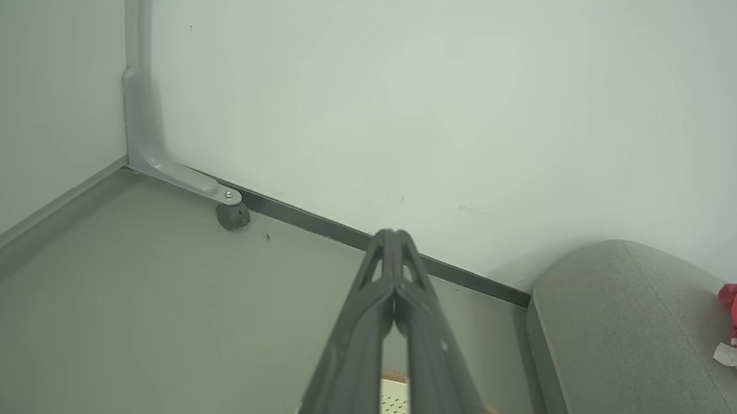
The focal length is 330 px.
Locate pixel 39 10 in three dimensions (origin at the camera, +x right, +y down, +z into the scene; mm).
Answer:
(-367, -221, 370)

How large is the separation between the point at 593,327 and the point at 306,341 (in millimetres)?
498

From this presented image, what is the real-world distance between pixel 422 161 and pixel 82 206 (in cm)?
60.6

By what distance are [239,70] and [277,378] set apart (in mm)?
499

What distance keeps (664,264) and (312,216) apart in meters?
0.679

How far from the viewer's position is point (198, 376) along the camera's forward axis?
1.488 feet

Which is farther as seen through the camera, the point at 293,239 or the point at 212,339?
the point at 293,239

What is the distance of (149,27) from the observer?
1.761 ft

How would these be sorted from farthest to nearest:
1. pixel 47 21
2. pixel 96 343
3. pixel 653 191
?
pixel 653 191 > pixel 96 343 > pixel 47 21

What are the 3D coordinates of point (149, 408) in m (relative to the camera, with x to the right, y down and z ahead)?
(-0.283, 0.260, 0.405)

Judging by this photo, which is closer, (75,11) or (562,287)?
(75,11)

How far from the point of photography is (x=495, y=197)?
636 mm

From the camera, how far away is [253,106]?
59.3cm

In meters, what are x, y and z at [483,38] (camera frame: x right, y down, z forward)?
(0.172, -0.251, 0.487)

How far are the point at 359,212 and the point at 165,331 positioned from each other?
39.8 cm

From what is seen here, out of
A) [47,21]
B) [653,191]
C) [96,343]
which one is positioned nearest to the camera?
[47,21]

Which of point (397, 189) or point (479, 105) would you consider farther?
point (397, 189)

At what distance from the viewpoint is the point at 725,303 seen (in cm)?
45.8

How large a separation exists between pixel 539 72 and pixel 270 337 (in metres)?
0.605

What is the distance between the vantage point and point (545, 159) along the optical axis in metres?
0.577

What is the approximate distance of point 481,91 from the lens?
0.529m

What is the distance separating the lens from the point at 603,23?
1.479 ft

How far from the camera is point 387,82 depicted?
54.2 centimetres
